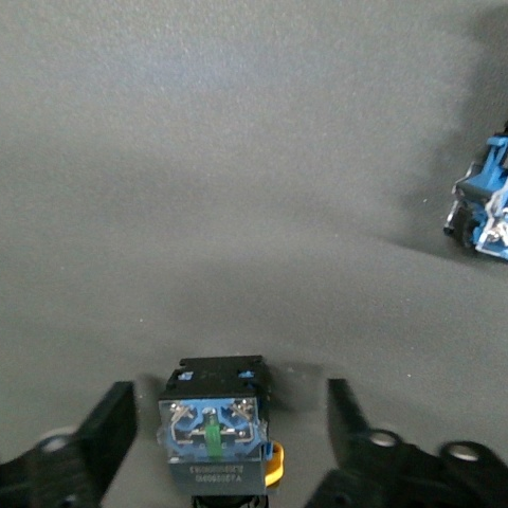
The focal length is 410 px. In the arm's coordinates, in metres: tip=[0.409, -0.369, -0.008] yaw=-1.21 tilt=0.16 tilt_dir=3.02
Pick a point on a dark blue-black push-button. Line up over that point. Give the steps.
Dark blue-black push-button: at (214, 429)
Where the gripper would land: (232, 413)
Gap right in the picture ~ -0.002 m
Gap up in the picture ~ 0.011 m (measured parallel to the ground, though from here the point appears below the landing spot)
Picture right, in the arm's axes = (cos(yaw), sin(yaw)) = (cos(-1.21), sin(-1.21)) = (0.353, -0.936)
Picture up, in the arm's axes = (-sin(yaw), cos(yaw)) = (0.936, 0.353)
Move = gap right * picture right + gap up * picture up = -0.002 * (0.353, -0.936) + 0.011 * (0.936, 0.353) = (0.010, 0.006) m
Target = tip + move = (0.409, -0.369) + (0.010, 0.006) = (0.419, -0.363) m
Length of the move = sqrt(0.010**2 + 0.006**2) = 0.012 m
Lined up before the move (within 0.02 m)? 0.012 < 0.02, so yes
